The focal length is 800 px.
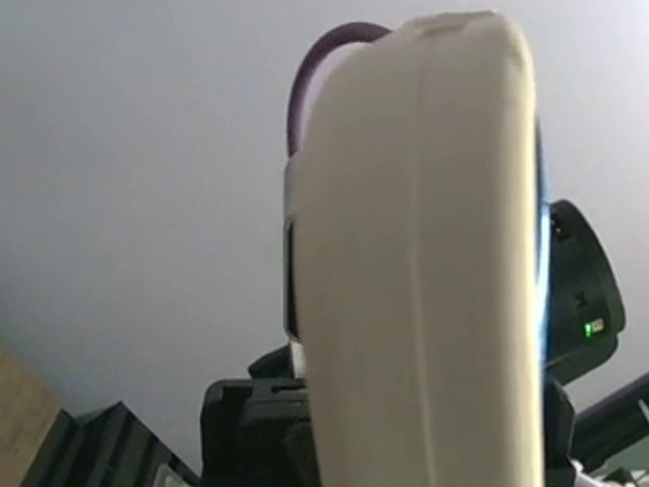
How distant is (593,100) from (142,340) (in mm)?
431

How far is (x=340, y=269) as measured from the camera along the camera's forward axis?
50 millimetres

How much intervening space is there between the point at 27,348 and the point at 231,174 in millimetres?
236

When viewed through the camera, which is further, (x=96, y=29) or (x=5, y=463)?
(x=96, y=29)

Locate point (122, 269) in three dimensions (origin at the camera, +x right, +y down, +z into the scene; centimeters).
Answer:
(-16.5, 2.3, 68.5)

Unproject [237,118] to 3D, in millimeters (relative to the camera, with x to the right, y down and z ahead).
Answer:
(-65, -96, 643)

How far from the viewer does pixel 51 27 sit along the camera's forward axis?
0.62 metres

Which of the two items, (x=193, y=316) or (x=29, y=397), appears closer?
(x=29, y=397)

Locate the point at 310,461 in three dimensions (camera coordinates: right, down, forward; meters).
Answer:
(-0.003, 0.051, 0.185)

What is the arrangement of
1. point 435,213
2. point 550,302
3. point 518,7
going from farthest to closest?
point 518,7 → point 550,302 → point 435,213

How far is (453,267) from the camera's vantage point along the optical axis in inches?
1.90

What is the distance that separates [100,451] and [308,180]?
661mm

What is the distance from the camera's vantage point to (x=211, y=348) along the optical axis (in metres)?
0.71

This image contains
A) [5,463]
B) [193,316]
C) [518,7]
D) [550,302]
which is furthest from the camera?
[193,316]

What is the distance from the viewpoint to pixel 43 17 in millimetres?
618

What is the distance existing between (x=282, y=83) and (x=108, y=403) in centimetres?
32.6

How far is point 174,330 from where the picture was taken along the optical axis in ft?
2.32

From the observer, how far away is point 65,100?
63.8 cm

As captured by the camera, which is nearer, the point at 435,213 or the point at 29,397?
the point at 435,213

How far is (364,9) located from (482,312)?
1.945 ft

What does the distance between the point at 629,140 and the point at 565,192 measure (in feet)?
0.22

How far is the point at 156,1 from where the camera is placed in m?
0.61

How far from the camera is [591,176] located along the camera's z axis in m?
0.66
